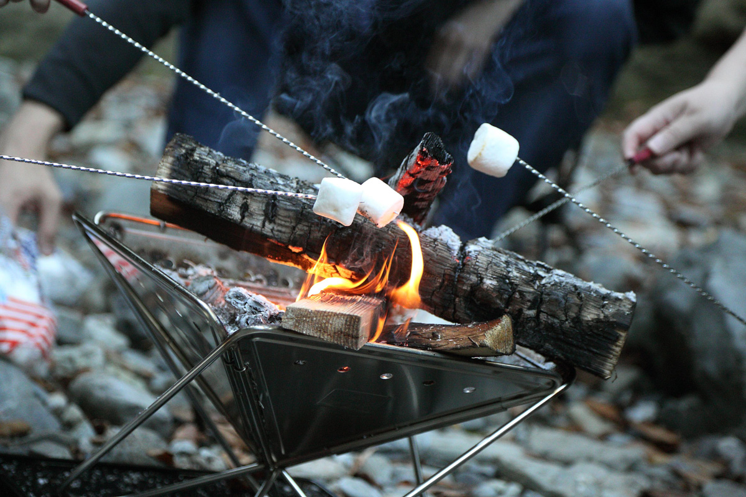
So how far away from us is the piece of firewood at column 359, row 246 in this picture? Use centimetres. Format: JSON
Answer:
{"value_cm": 51.6}
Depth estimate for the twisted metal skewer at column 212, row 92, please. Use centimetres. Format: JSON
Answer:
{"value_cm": 50.3}
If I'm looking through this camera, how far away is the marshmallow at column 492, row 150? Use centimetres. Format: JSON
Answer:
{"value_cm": 51.6}
